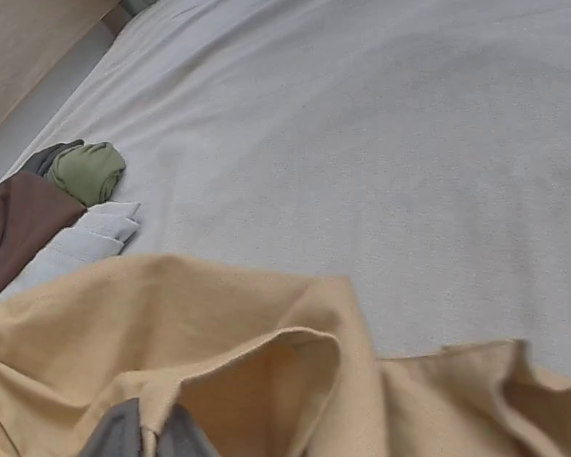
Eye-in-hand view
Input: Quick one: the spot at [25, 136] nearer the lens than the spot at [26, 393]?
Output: No.
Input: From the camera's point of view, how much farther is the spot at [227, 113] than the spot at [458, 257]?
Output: The gap is 178mm.
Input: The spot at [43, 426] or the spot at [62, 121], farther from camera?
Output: The spot at [62, 121] is further away.
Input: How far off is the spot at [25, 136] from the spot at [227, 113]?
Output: Estimated: 750mm.
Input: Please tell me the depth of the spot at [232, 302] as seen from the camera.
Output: The camera is 157mm from the spot at [232, 302].
